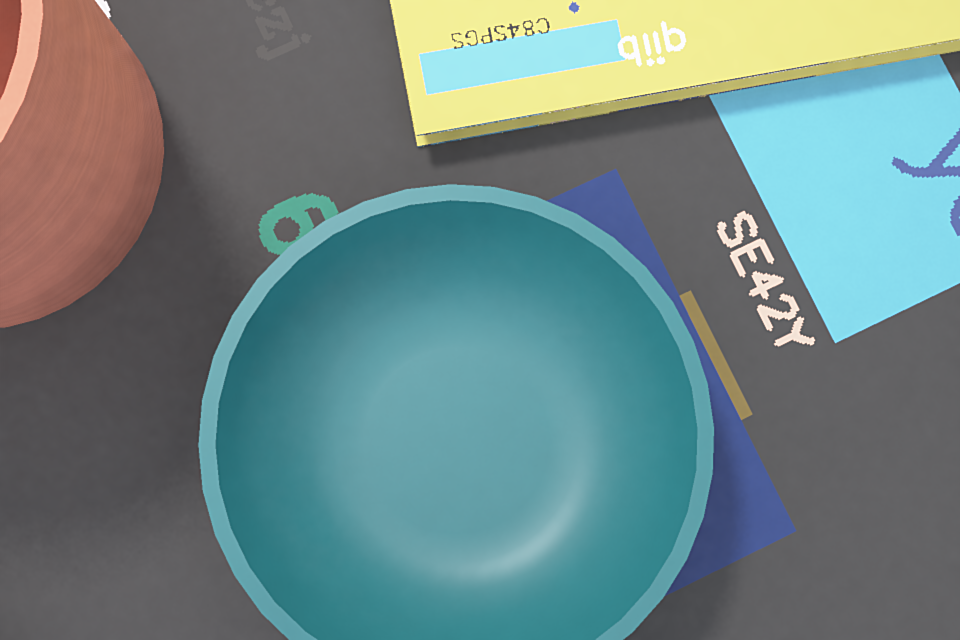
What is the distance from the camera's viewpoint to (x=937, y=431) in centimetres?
25.1

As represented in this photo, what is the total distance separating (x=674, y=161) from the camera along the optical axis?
0.256 metres

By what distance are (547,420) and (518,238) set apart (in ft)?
0.123

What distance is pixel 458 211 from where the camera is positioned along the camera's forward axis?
0.758ft

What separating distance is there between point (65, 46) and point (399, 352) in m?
0.089

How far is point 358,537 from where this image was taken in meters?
0.240

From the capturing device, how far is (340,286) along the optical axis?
0.778 feet

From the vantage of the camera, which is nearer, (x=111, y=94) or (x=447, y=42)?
(x=111, y=94)

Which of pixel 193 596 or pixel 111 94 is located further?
pixel 193 596

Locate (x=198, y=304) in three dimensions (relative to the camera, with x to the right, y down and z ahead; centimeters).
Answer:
(-5.7, -0.3, 25.0)

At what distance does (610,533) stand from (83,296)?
0.379ft

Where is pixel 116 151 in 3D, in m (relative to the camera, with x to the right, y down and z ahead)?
(-0.065, -0.030, 0.221)

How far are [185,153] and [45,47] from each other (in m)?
0.074

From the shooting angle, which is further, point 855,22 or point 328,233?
point 855,22

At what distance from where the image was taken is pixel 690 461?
22.5cm

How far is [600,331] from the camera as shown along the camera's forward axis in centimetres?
24.0

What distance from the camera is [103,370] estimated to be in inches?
9.77

